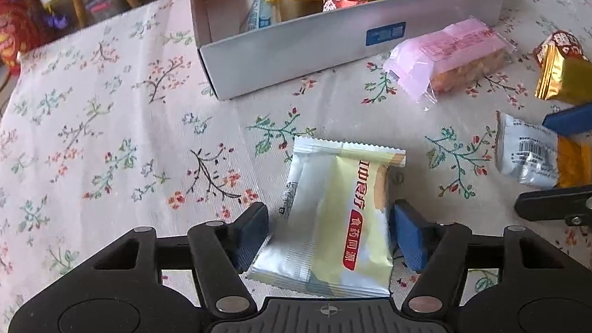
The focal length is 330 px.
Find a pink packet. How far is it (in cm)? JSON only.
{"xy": [443, 60], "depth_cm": 19.2}
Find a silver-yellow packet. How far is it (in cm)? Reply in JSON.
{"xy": [328, 245], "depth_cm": 13.4}
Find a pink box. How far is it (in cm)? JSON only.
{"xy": [245, 63], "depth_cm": 19.7}
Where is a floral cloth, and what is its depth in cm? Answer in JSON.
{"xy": [115, 136], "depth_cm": 20.1}
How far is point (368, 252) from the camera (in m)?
0.13
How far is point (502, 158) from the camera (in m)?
0.17
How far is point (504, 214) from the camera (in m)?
0.15
